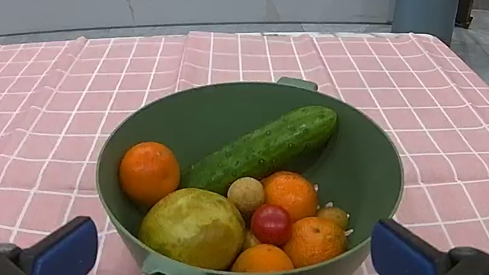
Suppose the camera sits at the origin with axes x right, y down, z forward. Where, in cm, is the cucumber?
(1.8, 2.8, 33.1)
